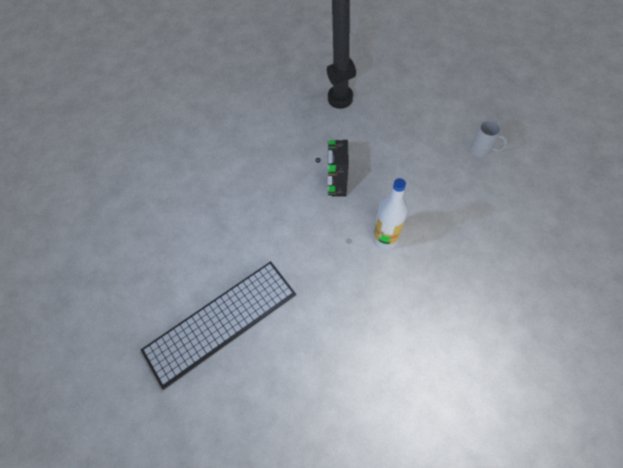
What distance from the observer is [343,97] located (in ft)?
5.095

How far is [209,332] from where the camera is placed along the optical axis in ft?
3.922

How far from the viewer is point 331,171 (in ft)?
4.219

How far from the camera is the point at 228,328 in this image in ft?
3.934

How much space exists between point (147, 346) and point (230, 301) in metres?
0.251

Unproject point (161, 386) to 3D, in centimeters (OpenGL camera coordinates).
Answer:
(-39.4, -39.8, -113.6)

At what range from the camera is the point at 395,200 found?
1106 mm

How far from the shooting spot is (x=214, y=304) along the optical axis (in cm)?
123.2

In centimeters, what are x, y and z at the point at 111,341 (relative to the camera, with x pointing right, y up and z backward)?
(-55.9, -29.9, -121.0)

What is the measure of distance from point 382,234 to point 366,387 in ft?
1.360

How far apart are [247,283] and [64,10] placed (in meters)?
1.575

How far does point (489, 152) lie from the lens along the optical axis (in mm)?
1454

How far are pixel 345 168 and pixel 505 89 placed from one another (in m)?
0.771

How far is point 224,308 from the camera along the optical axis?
1.227 meters

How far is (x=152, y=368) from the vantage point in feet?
3.800

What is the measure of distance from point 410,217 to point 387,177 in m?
0.164

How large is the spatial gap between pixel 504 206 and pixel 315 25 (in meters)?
1.061

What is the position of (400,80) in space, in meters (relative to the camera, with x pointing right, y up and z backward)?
(0.335, 0.577, -1.637)
